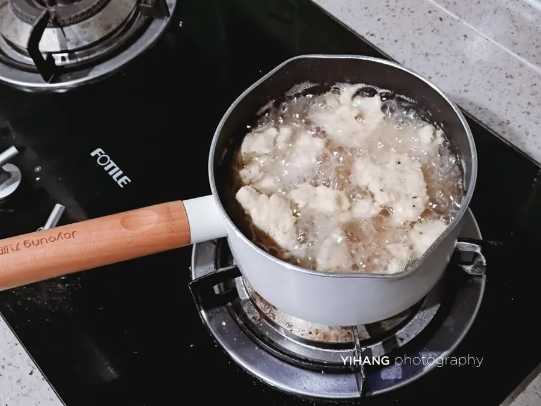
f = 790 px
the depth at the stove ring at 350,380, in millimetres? It's roughly 568 millimetres from the lens.
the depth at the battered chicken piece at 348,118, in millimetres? It's roughly 584 millimetres from the lens.
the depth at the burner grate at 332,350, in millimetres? It's roughly 581 millimetres from the lens.
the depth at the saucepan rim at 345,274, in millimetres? It's roughly 471 millimetres from the lens.
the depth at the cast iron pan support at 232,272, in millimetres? It's roughly 598 millimetres from the lens.
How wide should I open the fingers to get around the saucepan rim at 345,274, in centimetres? Somewhere near 16.5 centimetres.
